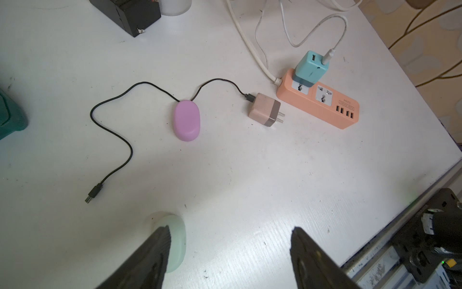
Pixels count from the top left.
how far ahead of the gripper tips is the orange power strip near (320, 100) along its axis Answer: 23.5 centimeters in the pointing direction.
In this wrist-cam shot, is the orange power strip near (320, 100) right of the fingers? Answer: yes
